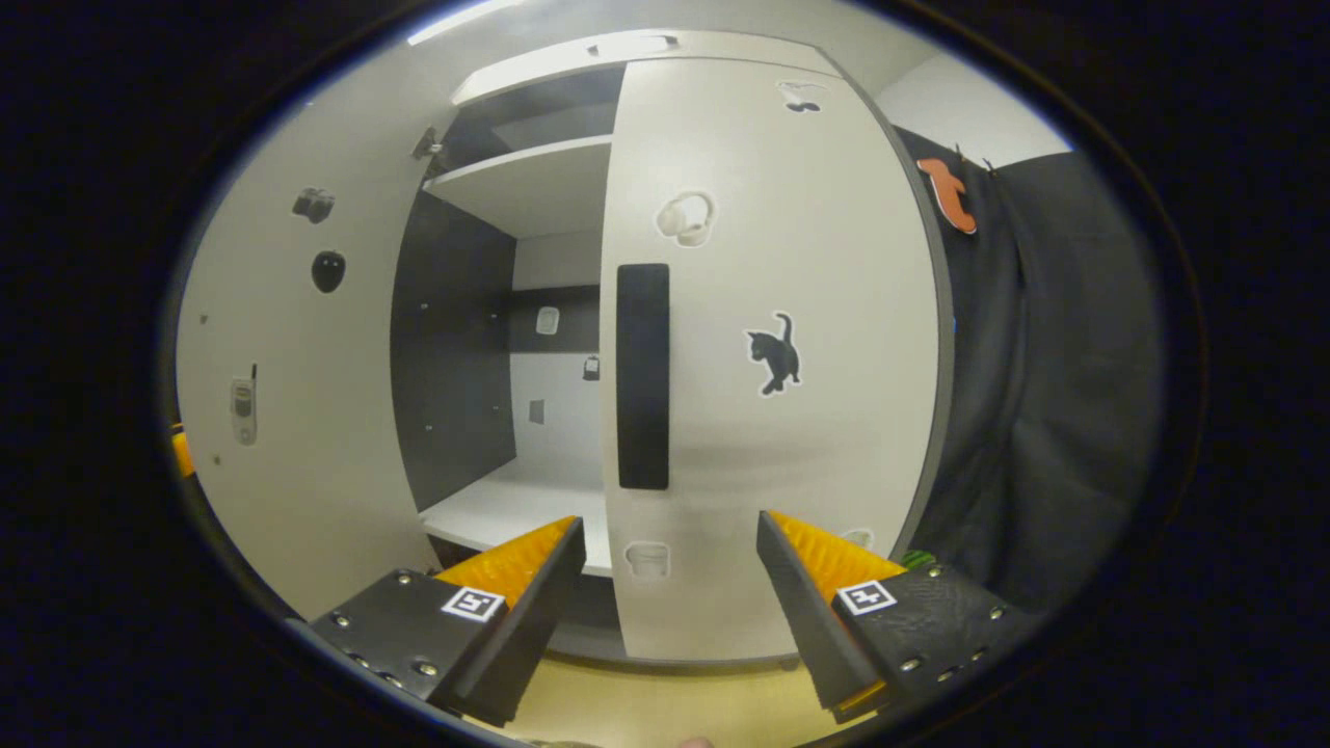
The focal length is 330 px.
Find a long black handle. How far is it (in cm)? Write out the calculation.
Location: (644, 278)
Opposite edges: (616, 377), (668, 377)
Size in pixels = 668 - 616 = 52 px
Actual size ≈ 2.8 cm
Distance = focal length * actual size / size in pixels = 330 * 2.8 / 52 = 17.8 cm
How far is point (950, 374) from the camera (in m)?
0.179
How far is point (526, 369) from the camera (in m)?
0.495
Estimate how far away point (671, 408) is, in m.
0.209
